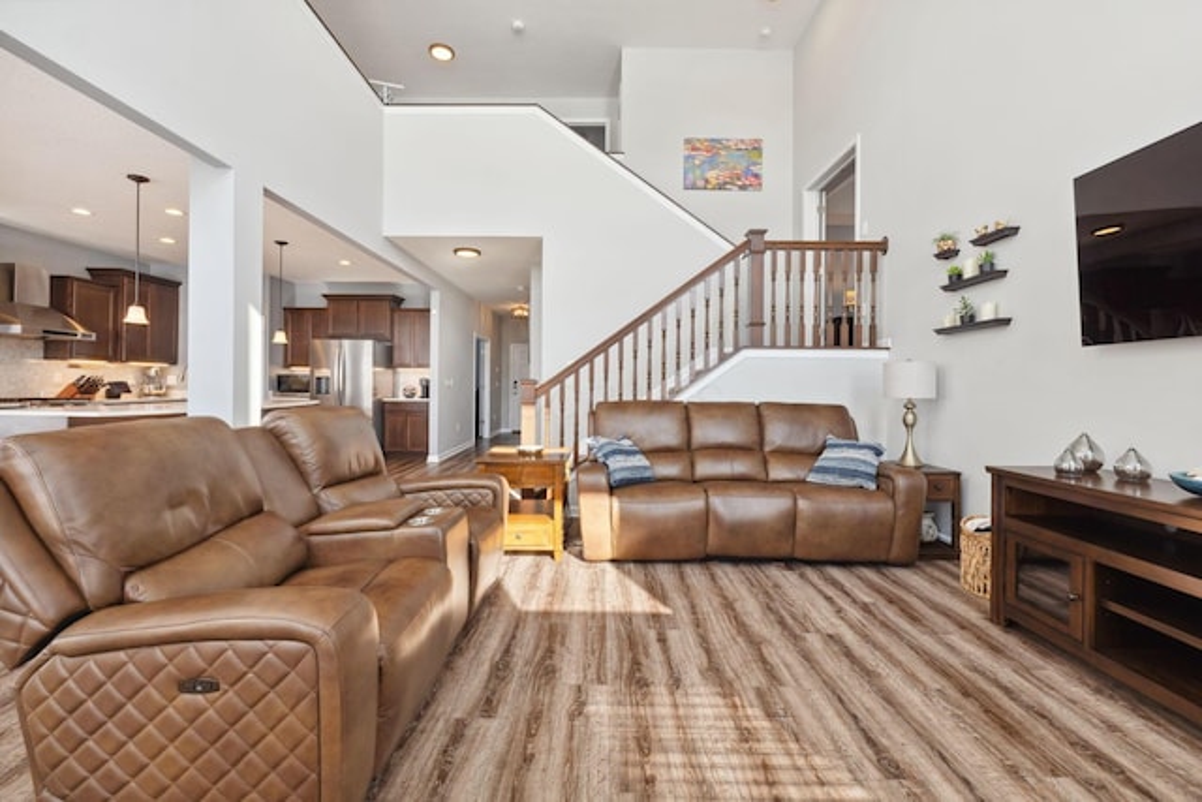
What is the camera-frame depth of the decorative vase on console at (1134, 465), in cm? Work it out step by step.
Opposite edges: (1112, 468), (1151, 468)
Physical size across the view: about 15.2 cm
Size in pixels = 1151 - 1112 = 39 px
Focal length: about 590 px
Depth = focal length * physical size / size in pixels = 590 * 15.2 / 39 = 229.9 cm
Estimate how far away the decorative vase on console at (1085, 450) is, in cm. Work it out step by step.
Opposite edges: (1077, 436), (1099, 470)
Physical size across the view: about 17.5 cm
Size in pixels = sqrt((1099 - 1077)^2 + (470 - 436)^2) = 40 px
Depth = focal length * physical size / size in pixels = 590 * 17.5 / 40 = 258.1 cm
